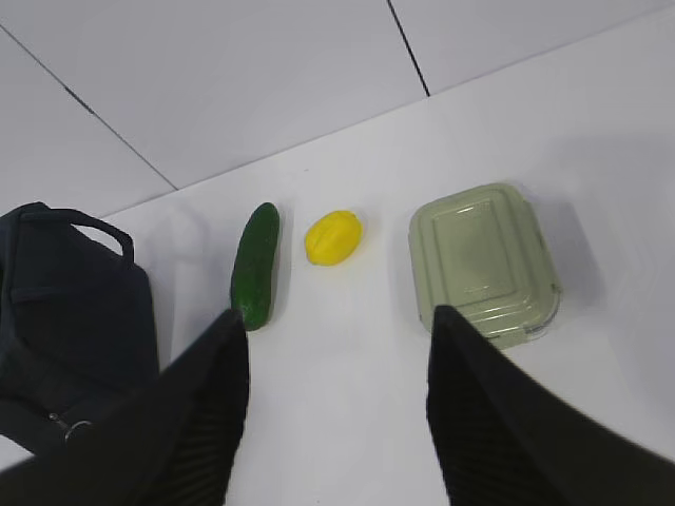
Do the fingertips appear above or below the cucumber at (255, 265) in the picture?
Below
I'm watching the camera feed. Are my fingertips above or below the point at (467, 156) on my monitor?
Below
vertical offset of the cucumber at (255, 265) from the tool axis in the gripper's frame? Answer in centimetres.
18.4 down
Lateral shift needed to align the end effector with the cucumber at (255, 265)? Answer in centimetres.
7.7 left
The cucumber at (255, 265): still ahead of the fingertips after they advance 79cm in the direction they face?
Nope
